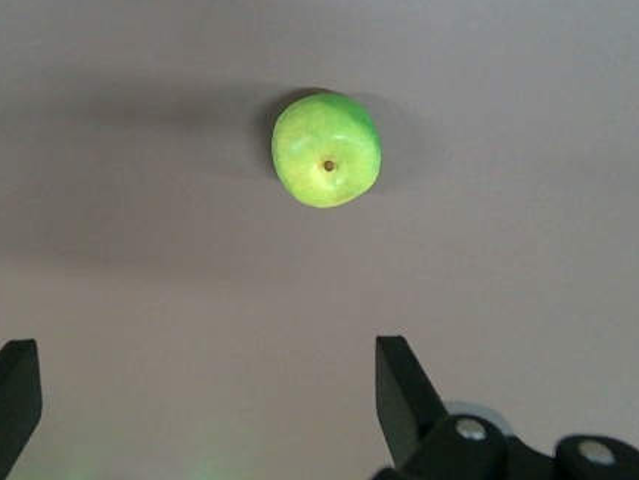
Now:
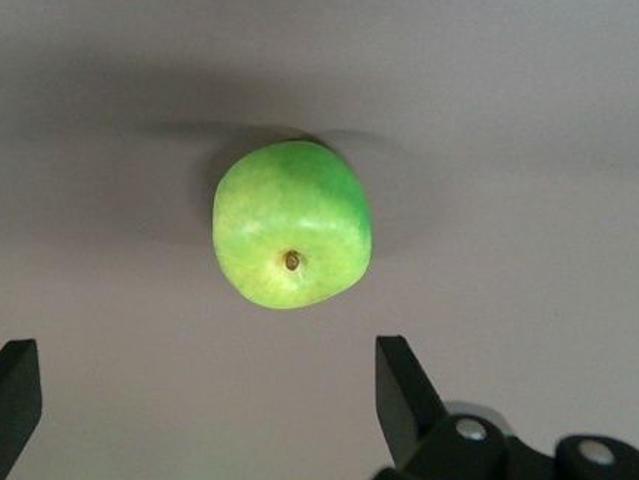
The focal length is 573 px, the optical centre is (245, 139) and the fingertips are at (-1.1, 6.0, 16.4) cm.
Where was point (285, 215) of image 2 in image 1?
[328, 129]
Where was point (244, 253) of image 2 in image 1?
[299, 156]
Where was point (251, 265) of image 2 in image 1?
[303, 165]
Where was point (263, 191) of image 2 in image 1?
[313, 115]
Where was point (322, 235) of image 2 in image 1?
[351, 144]
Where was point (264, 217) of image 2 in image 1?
[314, 131]
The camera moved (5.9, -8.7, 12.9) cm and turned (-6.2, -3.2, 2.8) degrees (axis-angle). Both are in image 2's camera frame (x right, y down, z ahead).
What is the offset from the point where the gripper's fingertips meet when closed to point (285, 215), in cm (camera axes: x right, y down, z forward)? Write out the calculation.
Match in image 1: (328, 129)
Lens distortion: small
Corrected for the turn = (328, 129) rotated by (6.2, 3.2, -2.8) degrees = (360, 61)
Disparity in y = 61 - 215 = -154 px
Pixels from centre = 61 - 139 = -78 px
Depth = (focal length · move down - pixels from centre · move ahead) / disparity = (573 · (-8.7) - (-78) · 12.9) / (-154) = (-4985.1 - (-1006.2)) / (-154) = -3978.9 / (-154) = 25.8 cm
Right of the camera = (x - centre x) · depth / focal length = (285 - 245) · 25.8 / 573 = 1.8 cm
Down from the camera = (y - centre y) · depth / focal length = (215 - 139) · 25.8 / 573 = 3.4 cm
From the fingertips = (right, down, depth) - fingertips = (1.8, 3.4, 25.8) - (-1.1, 6.0, 16.4) = (2.9, -2.6, 9.4) cm
Is that point where the fingertips would close? no
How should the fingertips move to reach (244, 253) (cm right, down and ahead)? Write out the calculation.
Match in image 1: (299, 156)
Lens distortion: small
Corrected for the turn = (299, 156) rotated by (6.2, 3.2, -2.8) degrees = (331, 90)
Disparity in y = 90 - 253 = -163 px
Pixels from centre = 90 - 139 = -49 px
Depth = (focal length · move down - pixels from centre · move ahead) / disparity = (573 · (-8.7) - (-49) · 12.9) / (-163) = (-4985.1 - (-632.1)) / (-163) = -4353 / (-163) = 26.7 cm
Right of the camera = (x - centre x) · depth / focal length = (244 - 245) · 26.7 / 573 = 0.0 cm
Down from the camera = (y - centre y) · depth / focal length = (253 - 139) · 26.7 / 573 = 5.3 cm
From the fingertips = (right, down, depth) - fingertips = (0.0, 5.3, 26.7) - (-1.1, 6.0, 16.4) = (1.1, -0.7, 10.3) cm
Is that point where the fingertips would close? no
